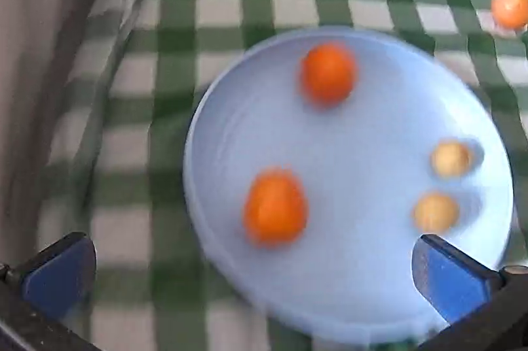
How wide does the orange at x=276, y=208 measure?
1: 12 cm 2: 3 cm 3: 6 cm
2: 3 cm
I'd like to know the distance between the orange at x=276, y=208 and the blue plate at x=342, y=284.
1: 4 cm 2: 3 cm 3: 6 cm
3: 6 cm
